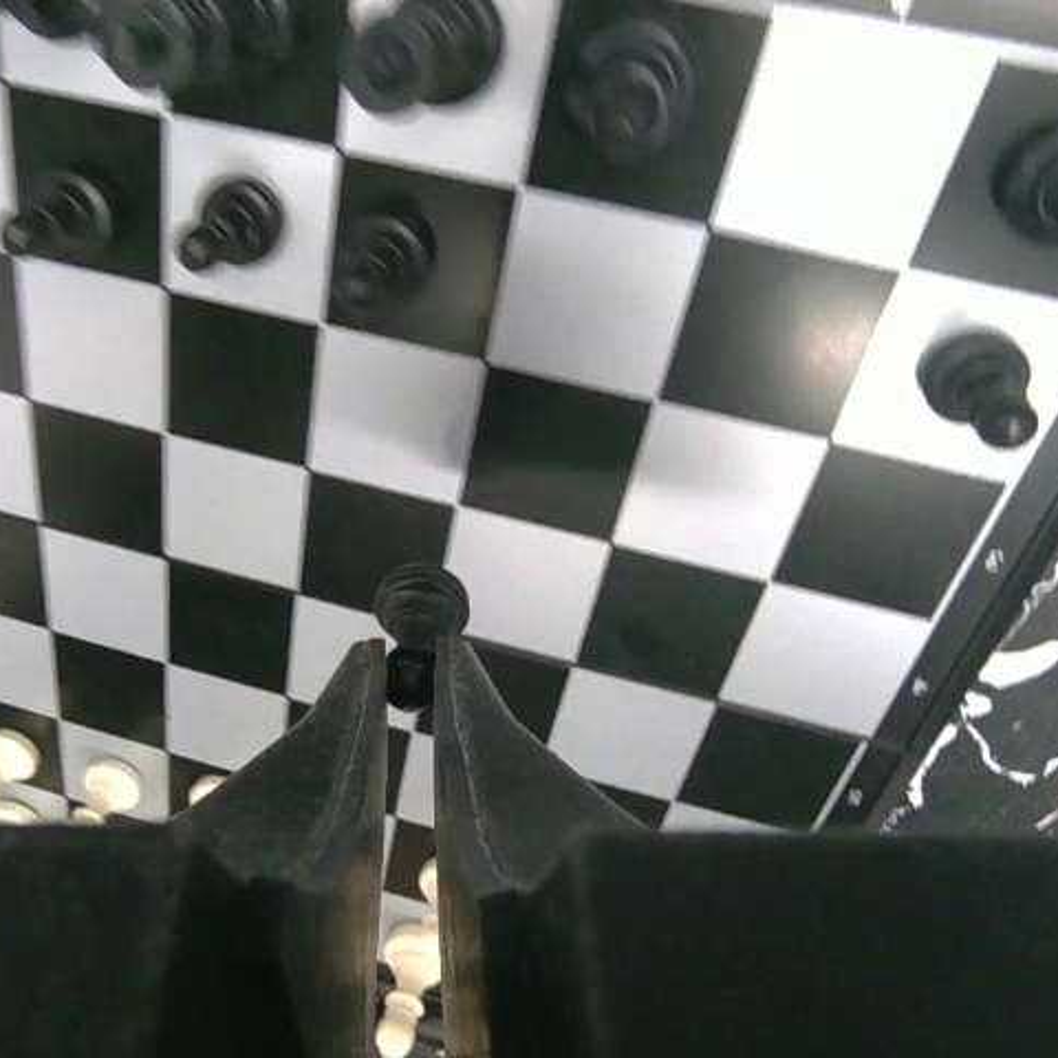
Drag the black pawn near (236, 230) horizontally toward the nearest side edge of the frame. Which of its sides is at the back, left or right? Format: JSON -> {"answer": "right"}
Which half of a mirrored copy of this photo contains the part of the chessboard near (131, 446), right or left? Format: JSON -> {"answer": "right"}
